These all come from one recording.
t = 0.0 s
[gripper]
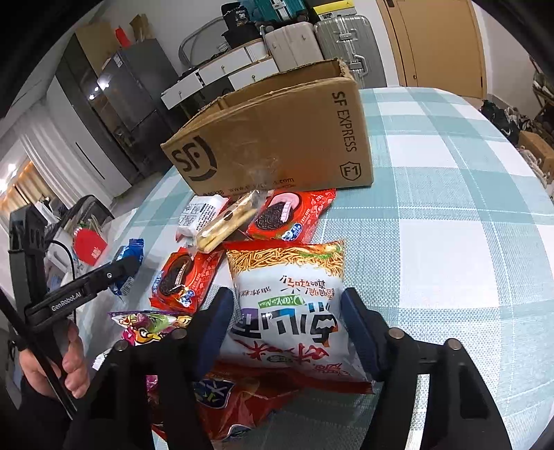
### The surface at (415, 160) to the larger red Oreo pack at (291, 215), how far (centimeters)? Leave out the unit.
15.0

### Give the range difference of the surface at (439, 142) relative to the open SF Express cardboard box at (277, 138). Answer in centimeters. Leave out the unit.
3.1

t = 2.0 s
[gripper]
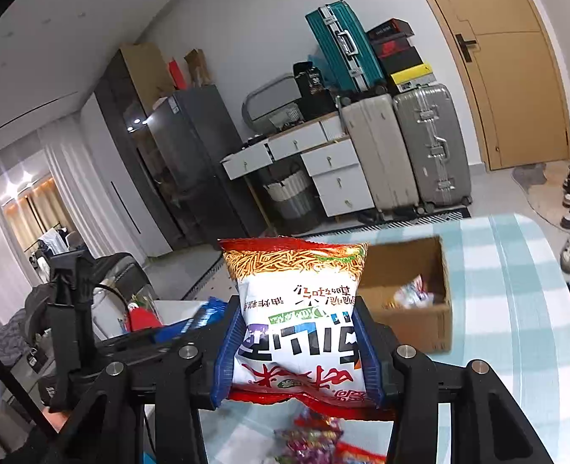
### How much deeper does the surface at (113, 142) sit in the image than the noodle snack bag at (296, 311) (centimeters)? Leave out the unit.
241.4

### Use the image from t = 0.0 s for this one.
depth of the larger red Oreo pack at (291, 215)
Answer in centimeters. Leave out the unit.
15.6

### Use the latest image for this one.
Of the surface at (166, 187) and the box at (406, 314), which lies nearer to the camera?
box at (406, 314)

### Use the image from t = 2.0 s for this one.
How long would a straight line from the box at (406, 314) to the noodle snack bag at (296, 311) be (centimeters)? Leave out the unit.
23.6

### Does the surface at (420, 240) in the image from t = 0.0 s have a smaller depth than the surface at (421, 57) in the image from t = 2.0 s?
Yes

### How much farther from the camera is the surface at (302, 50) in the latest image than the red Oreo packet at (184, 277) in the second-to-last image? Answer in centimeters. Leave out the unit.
148.0

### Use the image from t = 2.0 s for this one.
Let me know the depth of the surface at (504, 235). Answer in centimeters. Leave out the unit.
39.6

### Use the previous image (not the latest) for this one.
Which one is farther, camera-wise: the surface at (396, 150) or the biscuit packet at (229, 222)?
surface at (396, 150)

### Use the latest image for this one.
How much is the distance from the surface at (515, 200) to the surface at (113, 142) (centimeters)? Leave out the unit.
388.0

